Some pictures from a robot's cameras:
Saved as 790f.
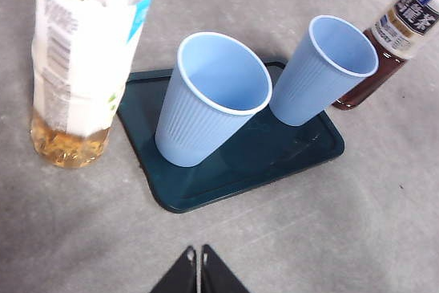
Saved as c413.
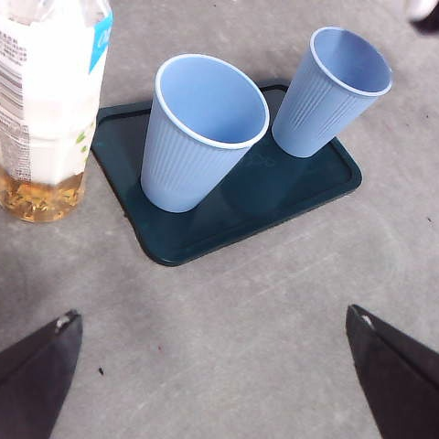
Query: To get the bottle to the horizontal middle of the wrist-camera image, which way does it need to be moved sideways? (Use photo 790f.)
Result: left
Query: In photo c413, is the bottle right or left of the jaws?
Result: left
